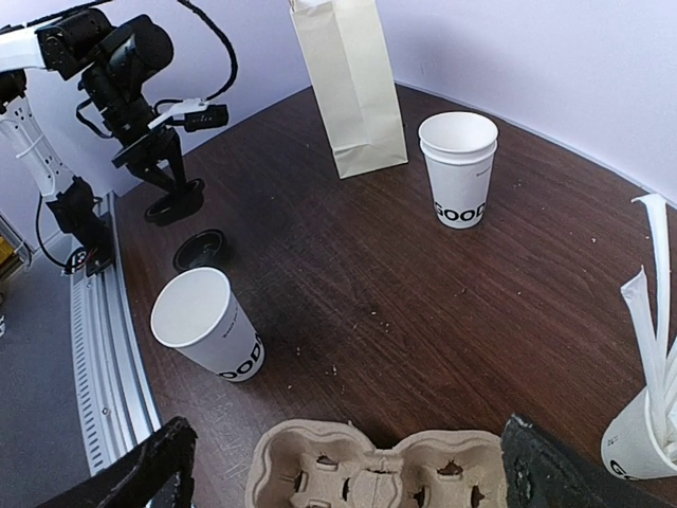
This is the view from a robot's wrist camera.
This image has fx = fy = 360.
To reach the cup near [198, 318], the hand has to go left.
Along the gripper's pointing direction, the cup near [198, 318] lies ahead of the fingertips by 0.18 metres.
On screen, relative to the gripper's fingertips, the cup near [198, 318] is higher.
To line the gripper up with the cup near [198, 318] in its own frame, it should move 0.13 metres to the left and 0.08 metres down.
